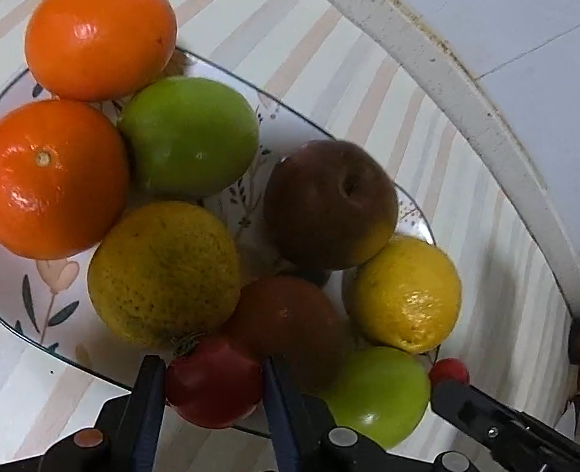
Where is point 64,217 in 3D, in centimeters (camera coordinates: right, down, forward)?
(-7.5, -0.8, 11.2)

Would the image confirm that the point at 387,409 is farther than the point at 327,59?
No

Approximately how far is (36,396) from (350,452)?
0.146 m

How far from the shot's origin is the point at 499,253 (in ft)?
1.103

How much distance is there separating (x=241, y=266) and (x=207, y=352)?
7.8cm

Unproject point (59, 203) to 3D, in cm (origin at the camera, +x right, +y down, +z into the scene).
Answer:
(-7.5, -1.2, 10.9)

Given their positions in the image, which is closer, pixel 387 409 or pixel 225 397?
pixel 225 397

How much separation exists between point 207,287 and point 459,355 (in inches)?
9.58

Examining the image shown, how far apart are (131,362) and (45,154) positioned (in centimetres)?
9.0

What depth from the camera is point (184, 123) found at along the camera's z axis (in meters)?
0.135

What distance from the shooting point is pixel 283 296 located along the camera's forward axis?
0.478 feet

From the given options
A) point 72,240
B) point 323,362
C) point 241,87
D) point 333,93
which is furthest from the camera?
point 333,93

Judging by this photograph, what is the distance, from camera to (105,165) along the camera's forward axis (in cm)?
12.1

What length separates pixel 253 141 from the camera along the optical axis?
6.22 inches

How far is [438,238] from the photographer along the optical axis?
0.285 m

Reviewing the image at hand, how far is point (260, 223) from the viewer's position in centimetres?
19.9

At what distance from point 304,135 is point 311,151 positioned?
41mm

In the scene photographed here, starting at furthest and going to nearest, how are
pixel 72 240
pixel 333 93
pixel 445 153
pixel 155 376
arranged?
pixel 445 153, pixel 333 93, pixel 72 240, pixel 155 376

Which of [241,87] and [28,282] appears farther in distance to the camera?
[241,87]

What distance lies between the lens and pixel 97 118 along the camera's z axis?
121 mm

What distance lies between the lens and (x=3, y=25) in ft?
0.495

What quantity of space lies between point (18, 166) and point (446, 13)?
0.312m

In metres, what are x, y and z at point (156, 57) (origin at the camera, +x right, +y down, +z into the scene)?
(-0.048, -0.069, 0.128)
